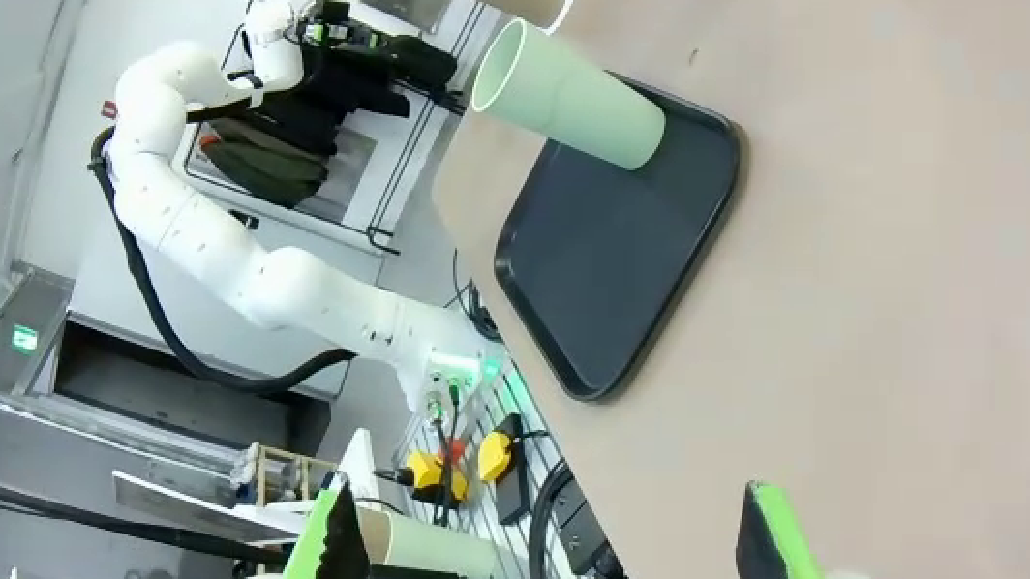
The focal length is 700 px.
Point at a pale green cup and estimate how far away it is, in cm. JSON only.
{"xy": [537, 84], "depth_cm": 54.1}
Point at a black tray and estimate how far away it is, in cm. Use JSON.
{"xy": [601, 246], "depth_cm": 64.9}
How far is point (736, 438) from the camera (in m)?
0.433
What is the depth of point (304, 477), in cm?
357.5
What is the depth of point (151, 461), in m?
3.626
